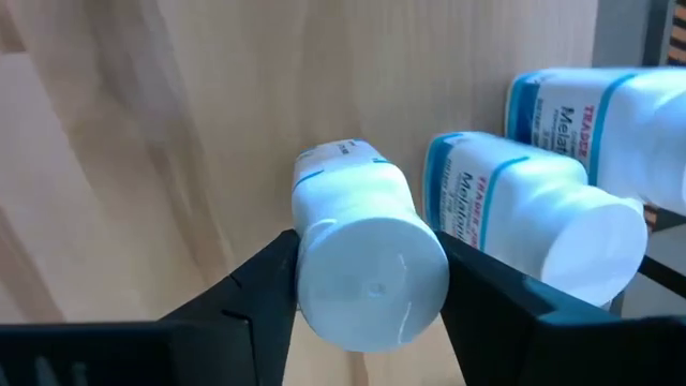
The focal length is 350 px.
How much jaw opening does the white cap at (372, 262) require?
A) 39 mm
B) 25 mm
A)

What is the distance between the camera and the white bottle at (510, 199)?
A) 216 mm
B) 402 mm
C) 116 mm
C)

